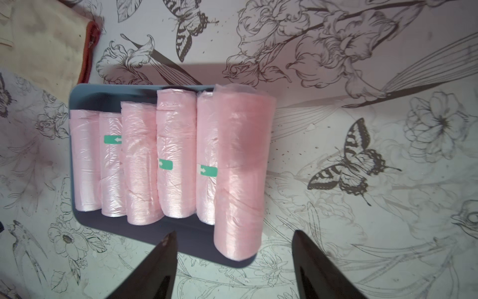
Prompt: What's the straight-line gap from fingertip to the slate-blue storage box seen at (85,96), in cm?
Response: 28.0

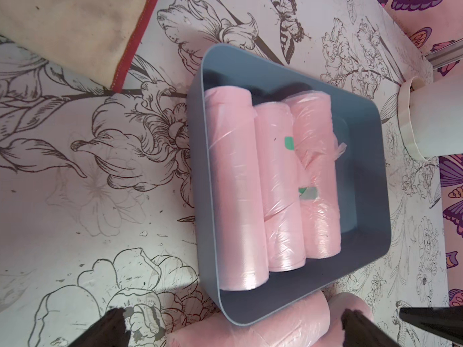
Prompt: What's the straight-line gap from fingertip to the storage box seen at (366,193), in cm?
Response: 29.2

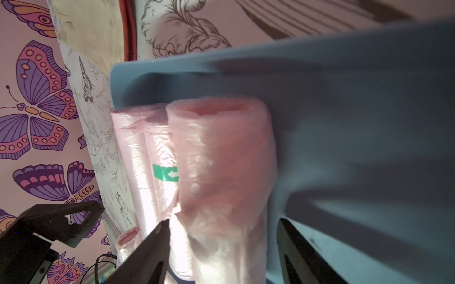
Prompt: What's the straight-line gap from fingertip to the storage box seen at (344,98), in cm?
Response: 9.0

